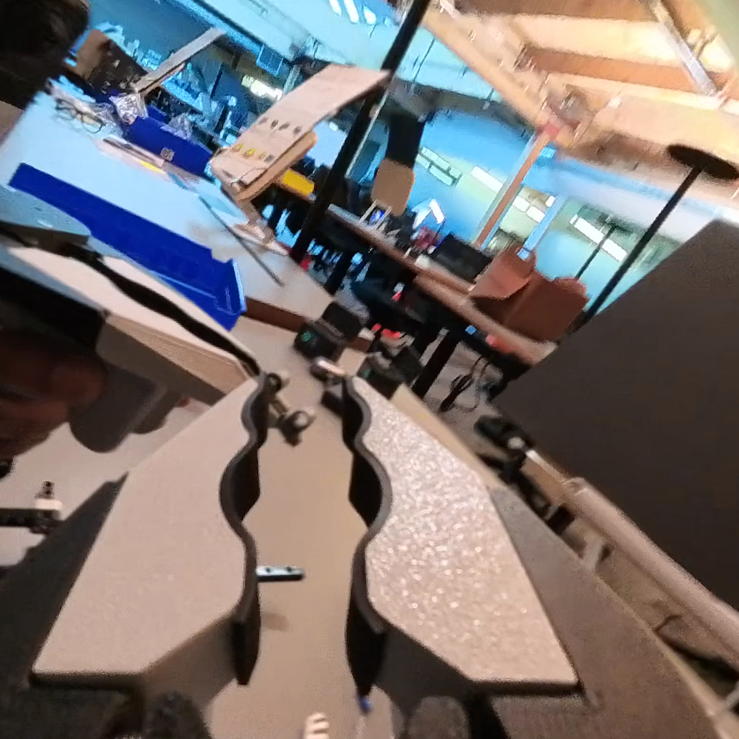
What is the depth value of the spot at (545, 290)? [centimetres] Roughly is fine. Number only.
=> 242
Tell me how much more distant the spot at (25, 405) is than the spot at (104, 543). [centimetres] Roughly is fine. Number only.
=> 11
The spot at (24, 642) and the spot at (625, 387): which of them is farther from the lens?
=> spot at (625, 387)
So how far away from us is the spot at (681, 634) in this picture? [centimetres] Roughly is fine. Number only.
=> 233
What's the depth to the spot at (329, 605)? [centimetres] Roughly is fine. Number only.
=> 38
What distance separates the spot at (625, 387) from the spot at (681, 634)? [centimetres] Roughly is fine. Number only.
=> 240
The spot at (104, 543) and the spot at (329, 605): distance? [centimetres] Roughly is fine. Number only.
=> 34
